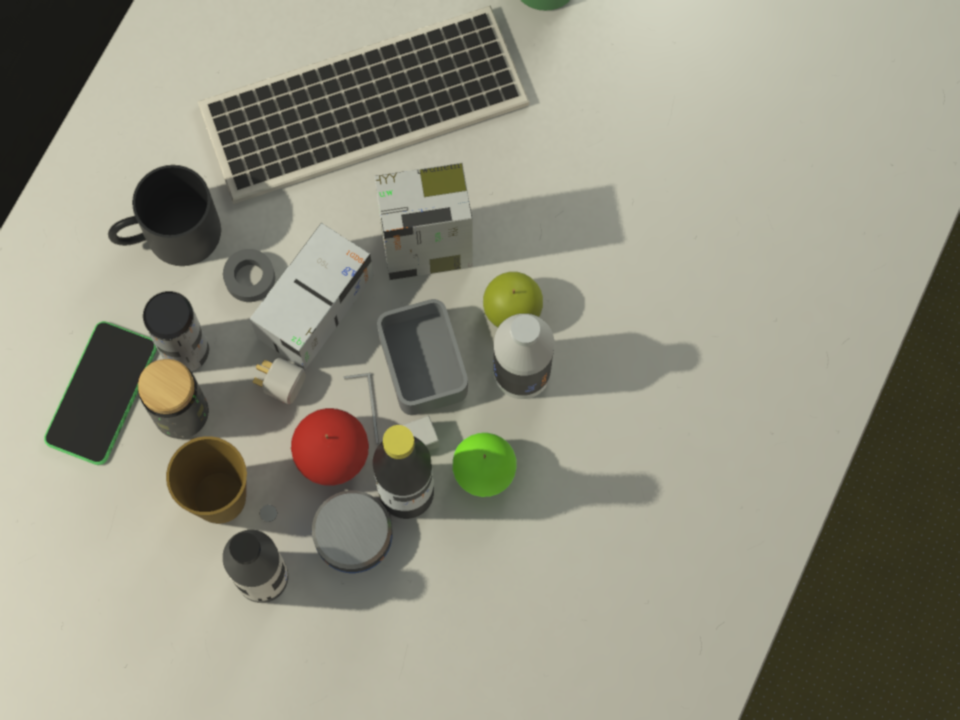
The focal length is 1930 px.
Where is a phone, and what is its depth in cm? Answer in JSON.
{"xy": [100, 393], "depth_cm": 211.9}
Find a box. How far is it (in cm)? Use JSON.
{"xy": [312, 296], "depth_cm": 208.2}
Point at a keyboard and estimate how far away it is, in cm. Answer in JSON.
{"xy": [362, 104], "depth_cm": 220.8}
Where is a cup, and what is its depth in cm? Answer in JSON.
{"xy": [208, 479], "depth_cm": 209.6}
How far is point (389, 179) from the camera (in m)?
2.032
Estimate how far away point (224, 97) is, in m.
2.214
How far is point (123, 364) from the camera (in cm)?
212.9
